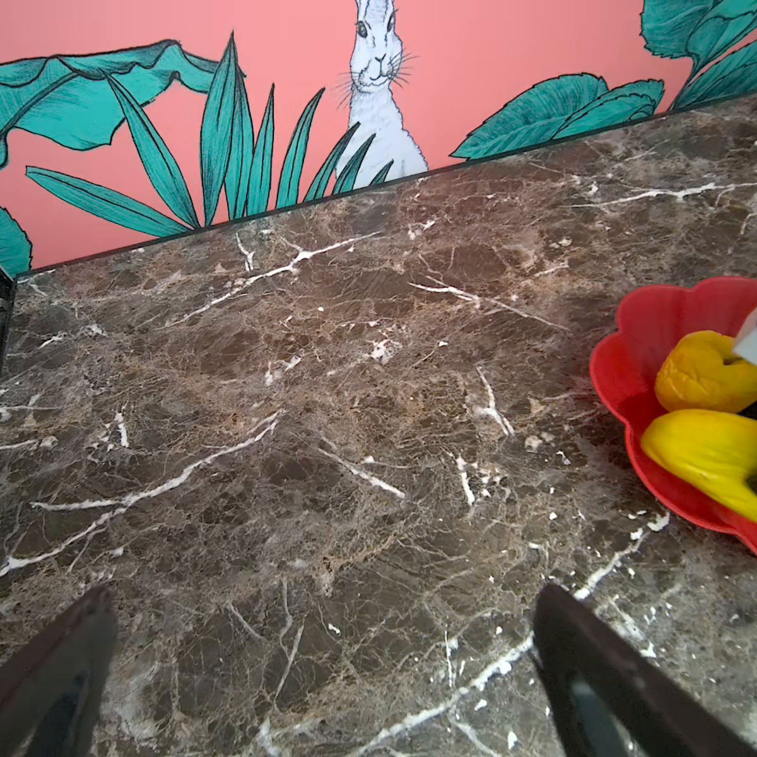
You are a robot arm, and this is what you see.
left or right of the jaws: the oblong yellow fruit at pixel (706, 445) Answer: Right, that's it.
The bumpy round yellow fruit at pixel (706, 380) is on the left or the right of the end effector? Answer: I'm going with right.
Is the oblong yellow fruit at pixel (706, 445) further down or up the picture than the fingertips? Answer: In the picture, the oblong yellow fruit at pixel (706, 445) appears further up.
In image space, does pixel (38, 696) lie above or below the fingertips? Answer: In the 2D image, pixel (38, 696) is below the fingertips.
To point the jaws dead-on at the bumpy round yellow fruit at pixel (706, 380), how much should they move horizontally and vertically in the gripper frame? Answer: Move the gripper 11.6in to the right and 2.6in down.
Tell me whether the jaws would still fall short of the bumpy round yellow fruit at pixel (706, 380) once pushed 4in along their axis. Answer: Yes
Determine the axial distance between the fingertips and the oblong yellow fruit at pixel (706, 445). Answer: 6.7in from the fingertips.
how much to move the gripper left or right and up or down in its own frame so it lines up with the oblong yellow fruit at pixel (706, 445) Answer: The sideways and vertical offset from the gripper's axis to the oblong yellow fruit at pixel (706, 445) is 10.3in to the right and 3.4in down.
